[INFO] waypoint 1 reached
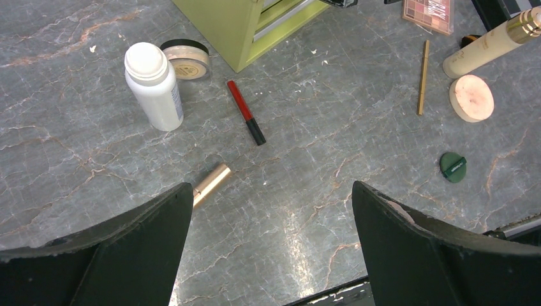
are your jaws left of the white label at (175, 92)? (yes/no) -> no
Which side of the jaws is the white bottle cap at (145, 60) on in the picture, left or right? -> left
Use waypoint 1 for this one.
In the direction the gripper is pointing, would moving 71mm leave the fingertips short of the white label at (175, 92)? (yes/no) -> yes
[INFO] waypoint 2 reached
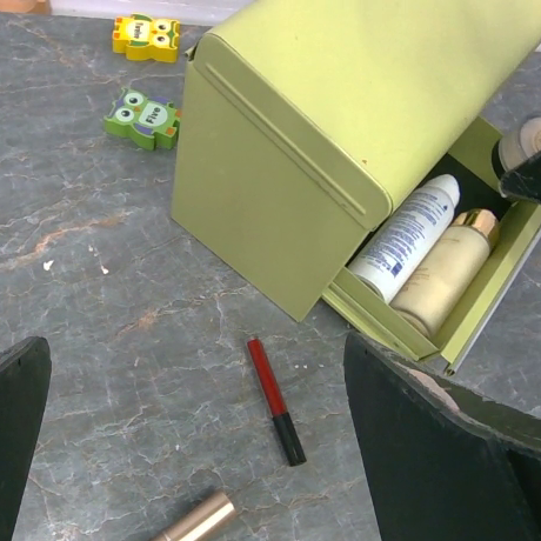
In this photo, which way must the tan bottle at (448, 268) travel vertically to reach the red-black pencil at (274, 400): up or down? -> down
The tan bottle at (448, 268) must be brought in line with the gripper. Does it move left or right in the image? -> left
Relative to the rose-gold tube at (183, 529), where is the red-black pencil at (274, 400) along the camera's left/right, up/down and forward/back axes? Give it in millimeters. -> 67 to the right; 74 up; 52 forward
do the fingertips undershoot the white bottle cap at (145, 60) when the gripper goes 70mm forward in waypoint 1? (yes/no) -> yes
